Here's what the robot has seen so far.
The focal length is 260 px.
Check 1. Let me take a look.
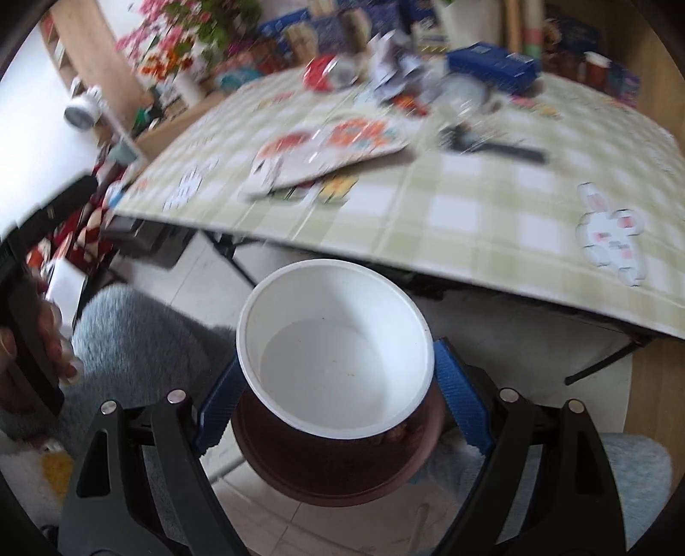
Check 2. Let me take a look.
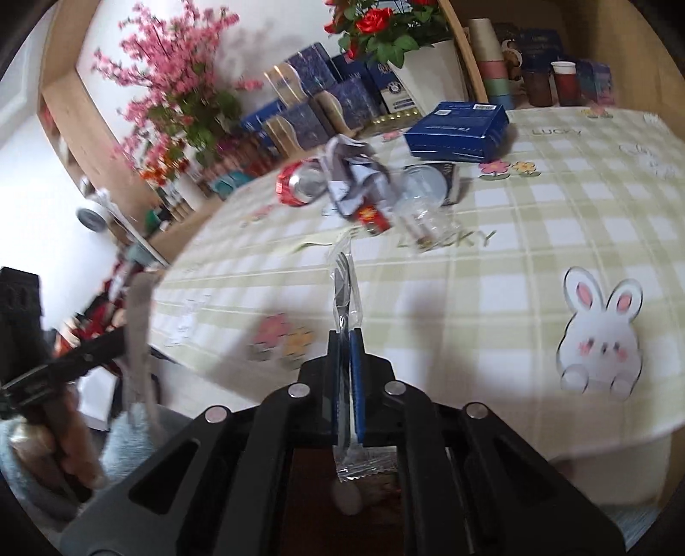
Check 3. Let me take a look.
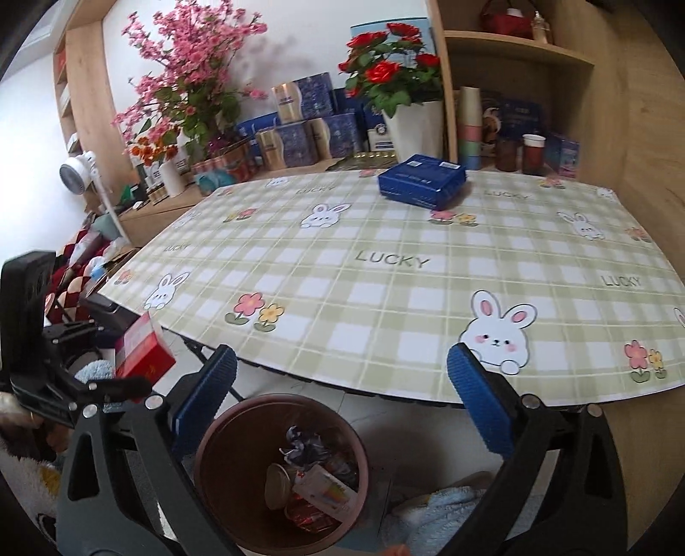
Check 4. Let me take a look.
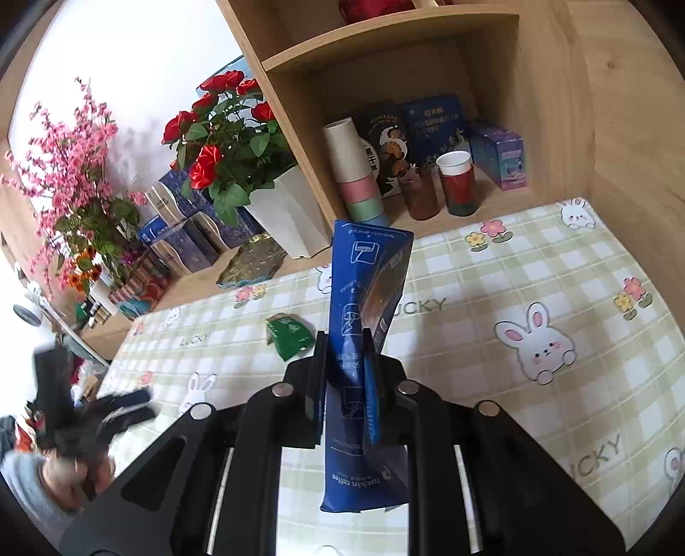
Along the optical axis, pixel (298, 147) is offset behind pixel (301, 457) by one hundred forty-five millimetres.
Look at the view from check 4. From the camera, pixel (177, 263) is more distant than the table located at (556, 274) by five hundred twenty-six millimetres.
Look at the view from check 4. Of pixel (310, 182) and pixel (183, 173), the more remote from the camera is pixel (183, 173).
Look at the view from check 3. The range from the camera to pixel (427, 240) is three hundred forty-eight millimetres.
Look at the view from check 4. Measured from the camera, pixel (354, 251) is one hundred nineteen millimetres away.
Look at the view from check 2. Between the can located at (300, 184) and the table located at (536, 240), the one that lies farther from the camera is the can.
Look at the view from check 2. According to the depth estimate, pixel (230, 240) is four hundred seventy-seven millimetres from the camera.
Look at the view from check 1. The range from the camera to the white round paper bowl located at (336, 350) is one hundred twenty-five millimetres.
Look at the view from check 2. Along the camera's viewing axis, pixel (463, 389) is one hundred thirty-five millimetres out.
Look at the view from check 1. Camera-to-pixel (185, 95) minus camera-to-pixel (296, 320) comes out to seven hundred forty-four millimetres.
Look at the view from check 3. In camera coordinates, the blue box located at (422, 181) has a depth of four hundred four millimetres.
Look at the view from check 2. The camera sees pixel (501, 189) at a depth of two hundred thirty-four millimetres.
